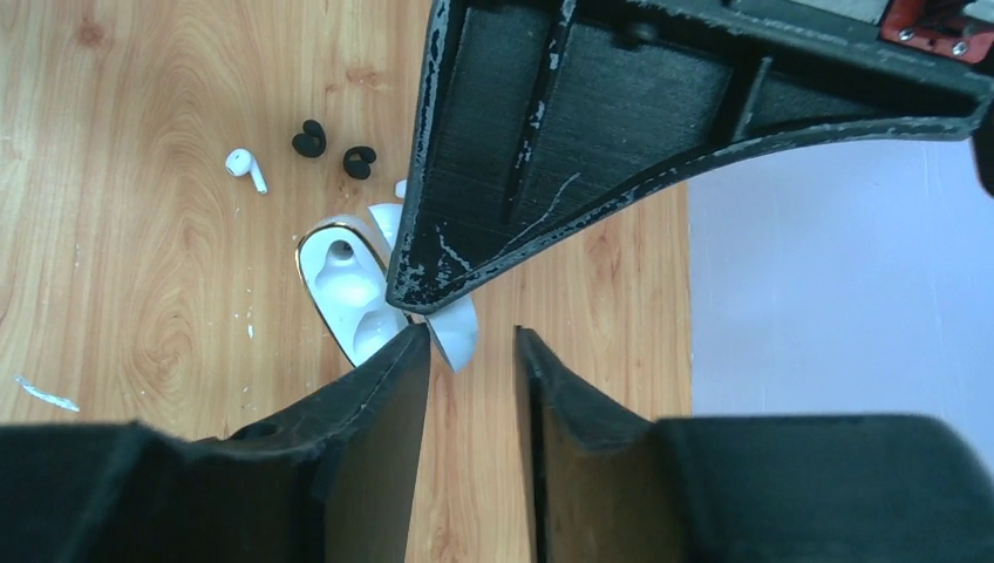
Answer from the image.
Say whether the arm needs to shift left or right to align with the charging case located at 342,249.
left
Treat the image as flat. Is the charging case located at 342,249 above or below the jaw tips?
above
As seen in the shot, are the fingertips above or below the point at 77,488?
above
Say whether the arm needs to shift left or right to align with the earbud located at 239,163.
left
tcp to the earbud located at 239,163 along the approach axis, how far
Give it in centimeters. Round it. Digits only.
19
